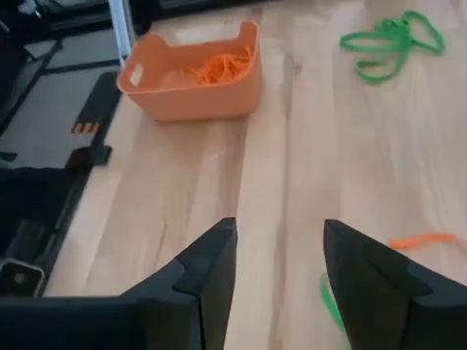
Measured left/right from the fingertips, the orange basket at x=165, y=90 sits 0.10 m to the left.
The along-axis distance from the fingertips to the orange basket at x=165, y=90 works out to 0.23 m.
